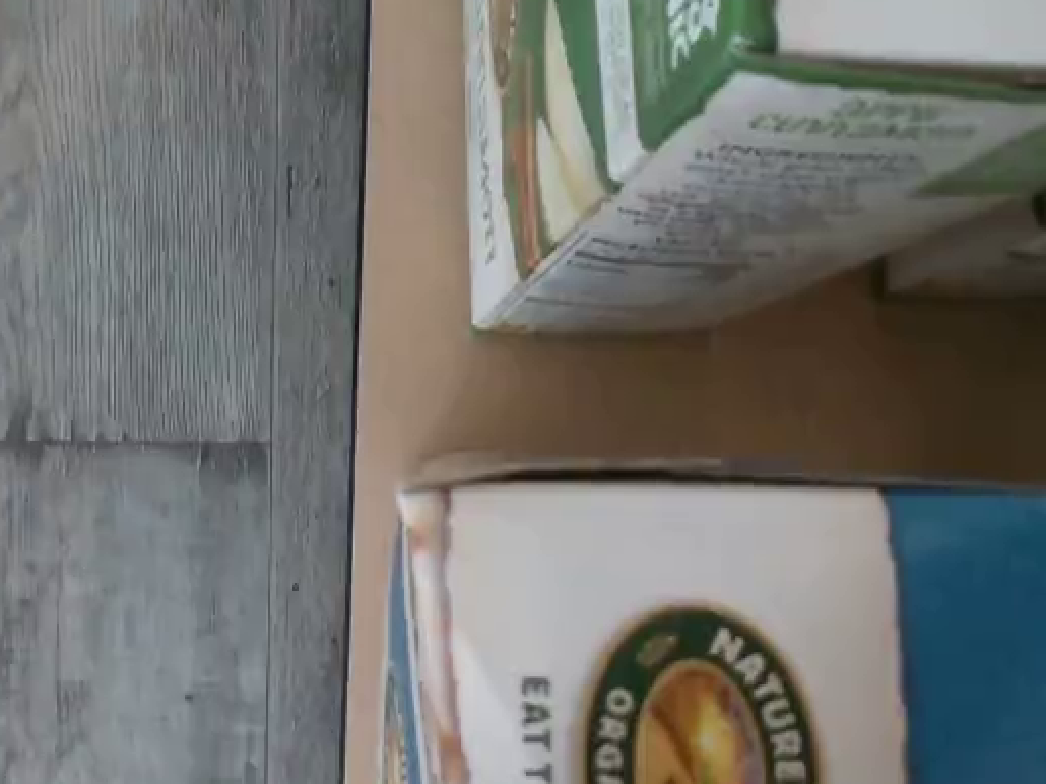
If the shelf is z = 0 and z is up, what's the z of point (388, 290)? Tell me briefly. Measured up from the shelf, point (388, 290) is at 0.000m.
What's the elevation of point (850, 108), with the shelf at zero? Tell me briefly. Point (850, 108) is 0.191m above the shelf.
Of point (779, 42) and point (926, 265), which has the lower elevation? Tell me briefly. Of point (779, 42) and point (926, 265), point (926, 265) is lower.
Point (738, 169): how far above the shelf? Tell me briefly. Measured up from the shelf, point (738, 169) is at 0.167m.
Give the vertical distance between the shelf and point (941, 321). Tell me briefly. Measured up from the shelf, point (941, 321) is at 0.000m.
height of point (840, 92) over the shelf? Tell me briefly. Relative to the shelf, the height of point (840, 92) is 0.196m.
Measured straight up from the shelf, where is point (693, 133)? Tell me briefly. Measured up from the shelf, point (693, 133) is at 0.180m.
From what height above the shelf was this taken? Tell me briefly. The lens's height over the shelf is 0.320m.
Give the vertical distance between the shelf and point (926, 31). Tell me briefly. Measured up from the shelf, point (926, 31) is at 0.200m.
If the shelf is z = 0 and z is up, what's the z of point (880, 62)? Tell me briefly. Point (880, 62) is 0.200m above the shelf.
